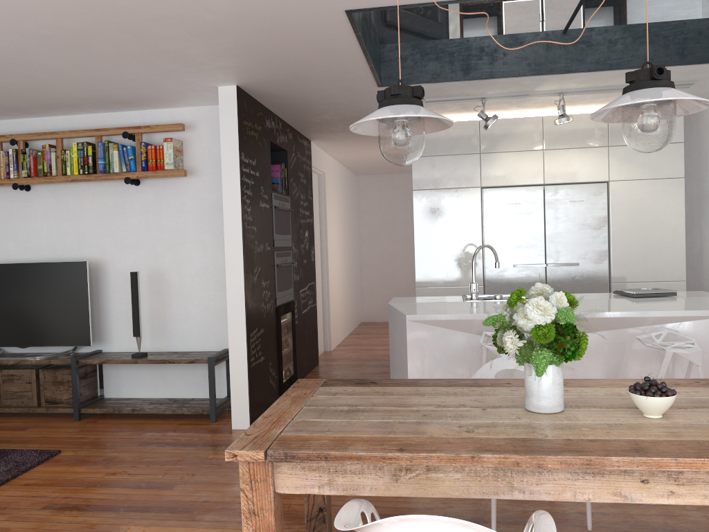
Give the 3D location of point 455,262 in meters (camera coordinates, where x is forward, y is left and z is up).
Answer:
(5.74, -0.94, 0.03)

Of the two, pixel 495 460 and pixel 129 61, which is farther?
pixel 129 61

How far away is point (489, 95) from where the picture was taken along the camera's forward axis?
4957mm

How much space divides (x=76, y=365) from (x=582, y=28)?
4584 millimetres

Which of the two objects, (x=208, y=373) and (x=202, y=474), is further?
(x=208, y=373)

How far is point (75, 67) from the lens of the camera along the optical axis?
12.7 feet

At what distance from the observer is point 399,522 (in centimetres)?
143

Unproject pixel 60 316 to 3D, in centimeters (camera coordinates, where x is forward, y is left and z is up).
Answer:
(508, 243, -42)

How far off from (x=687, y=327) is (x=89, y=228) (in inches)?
180

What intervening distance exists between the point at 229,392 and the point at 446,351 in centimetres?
207

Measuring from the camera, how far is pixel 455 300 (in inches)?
173

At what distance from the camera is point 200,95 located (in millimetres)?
4675

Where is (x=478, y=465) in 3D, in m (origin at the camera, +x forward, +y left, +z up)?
(1.71, -0.35, -0.56)

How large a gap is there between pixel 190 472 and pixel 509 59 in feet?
11.5

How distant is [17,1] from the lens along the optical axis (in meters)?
2.85

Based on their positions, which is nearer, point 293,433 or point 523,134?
point 293,433

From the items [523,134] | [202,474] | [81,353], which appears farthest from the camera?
[523,134]

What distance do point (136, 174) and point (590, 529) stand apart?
408cm

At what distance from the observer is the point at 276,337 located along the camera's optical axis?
5255 mm

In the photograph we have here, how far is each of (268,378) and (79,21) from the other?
2936 millimetres

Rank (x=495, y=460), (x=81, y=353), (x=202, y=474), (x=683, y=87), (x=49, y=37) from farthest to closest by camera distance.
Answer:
(x=81, y=353)
(x=683, y=87)
(x=202, y=474)
(x=49, y=37)
(x=495, y=460)

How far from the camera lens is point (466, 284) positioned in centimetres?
574

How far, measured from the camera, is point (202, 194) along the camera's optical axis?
16.6ft
